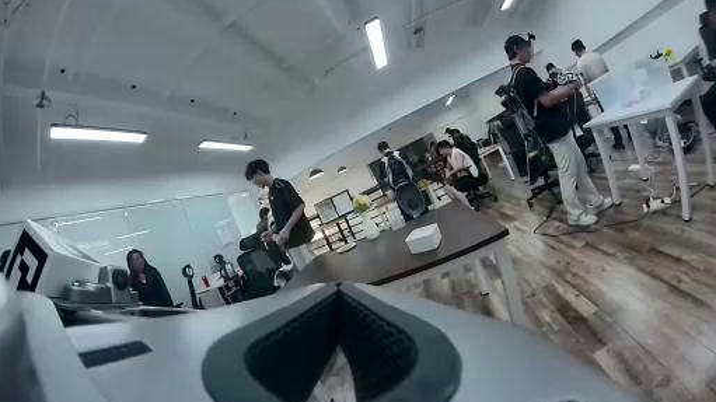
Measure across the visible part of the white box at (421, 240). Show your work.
Actual span ≈ 14.4 cm
Edges: (408, 245), (440, 234)
Span in pixels = sqrt((440 - 408)^2 + (245 - 234)^2) = 34 px
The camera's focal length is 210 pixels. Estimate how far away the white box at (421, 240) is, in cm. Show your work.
Depth = focal length * actual span / span in pixels = 210 * 14.4 / 34 = 88.9 cm
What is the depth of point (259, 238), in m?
2.37
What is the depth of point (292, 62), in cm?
354.8
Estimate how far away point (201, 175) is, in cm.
412.5
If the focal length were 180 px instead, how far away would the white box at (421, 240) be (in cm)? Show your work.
Depth = focal length * actual span / span in pixels = 180 * 14.4 / 34 = 76.2 cm
